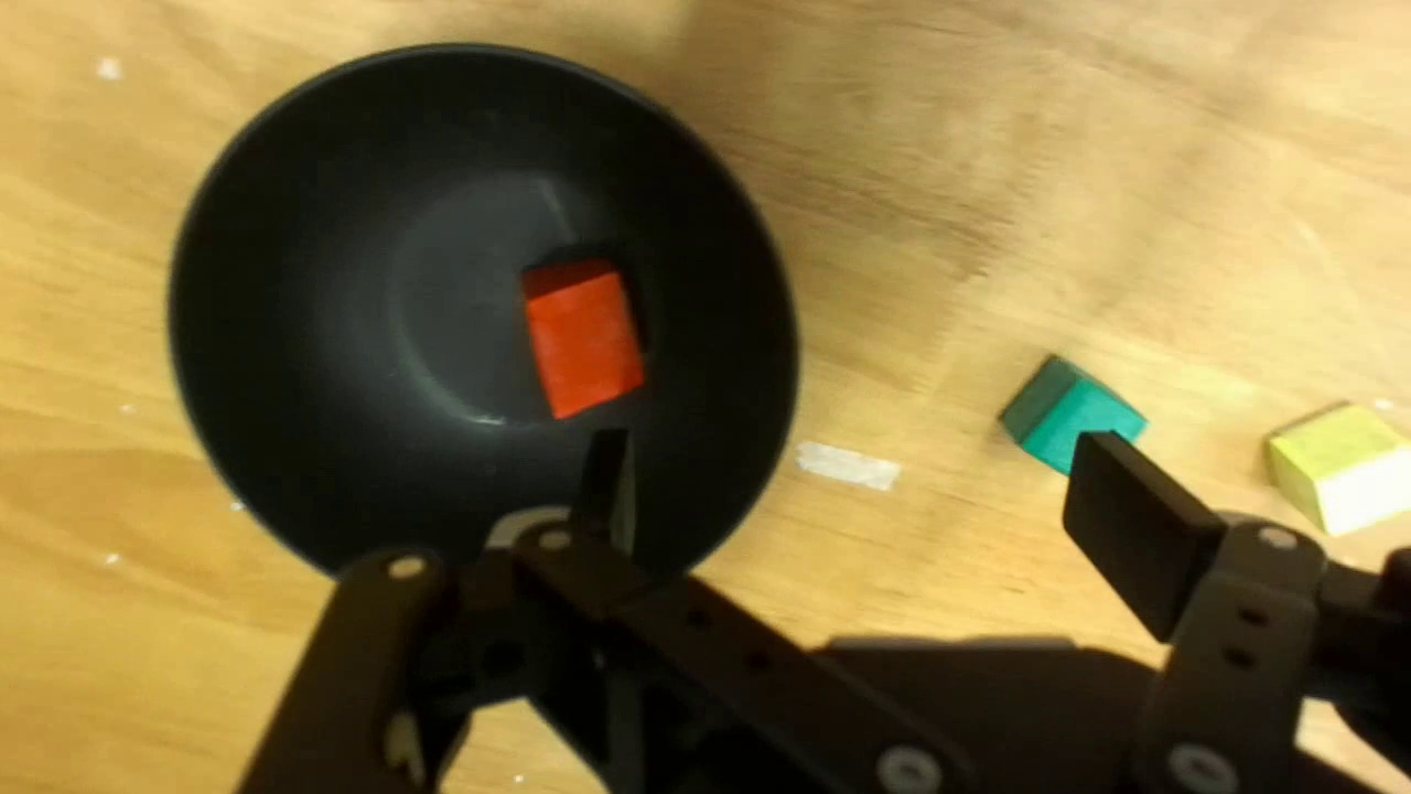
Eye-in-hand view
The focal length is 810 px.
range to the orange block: 26.4 cm.
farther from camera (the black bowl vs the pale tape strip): The pale tape strip.
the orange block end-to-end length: 4.8 cm.
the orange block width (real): 3.4 cm.
